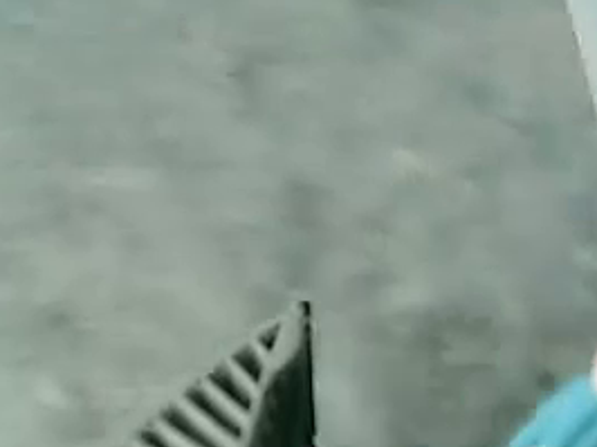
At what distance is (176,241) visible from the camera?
0.723 feet

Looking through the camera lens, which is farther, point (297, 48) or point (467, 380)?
point (297, 48)

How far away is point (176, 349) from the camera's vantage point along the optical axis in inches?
8.15

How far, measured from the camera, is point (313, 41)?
0.233 m

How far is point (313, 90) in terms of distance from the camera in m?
0.226

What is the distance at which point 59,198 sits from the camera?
0.780ft

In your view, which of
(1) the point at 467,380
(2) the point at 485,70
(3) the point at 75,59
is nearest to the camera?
(1) the point at 467,380

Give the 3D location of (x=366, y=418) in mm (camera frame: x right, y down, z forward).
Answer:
(12, 35, 185)

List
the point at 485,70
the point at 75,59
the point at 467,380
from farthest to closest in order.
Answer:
the point at 75,59
the point at 485,70
the point at 467,380

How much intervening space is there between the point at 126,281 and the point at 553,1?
0.361ft

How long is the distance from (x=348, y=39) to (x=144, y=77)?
5.1 centimetres

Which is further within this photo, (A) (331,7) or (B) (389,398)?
(A) (331,7)

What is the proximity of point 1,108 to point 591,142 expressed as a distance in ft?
0.477

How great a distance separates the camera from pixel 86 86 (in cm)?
25.2

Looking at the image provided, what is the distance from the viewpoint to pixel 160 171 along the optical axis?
0.231 meters

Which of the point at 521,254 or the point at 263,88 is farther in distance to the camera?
the point at 263,88

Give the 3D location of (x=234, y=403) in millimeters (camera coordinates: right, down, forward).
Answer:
(-7, 19, 112)

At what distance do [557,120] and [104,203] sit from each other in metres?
0.102

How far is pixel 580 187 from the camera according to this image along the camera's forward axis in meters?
0.192

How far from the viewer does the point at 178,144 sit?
0.233 m

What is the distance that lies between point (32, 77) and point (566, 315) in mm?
148

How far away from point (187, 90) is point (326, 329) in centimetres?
7.4

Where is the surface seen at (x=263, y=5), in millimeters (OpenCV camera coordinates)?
(-8, -53, 244)
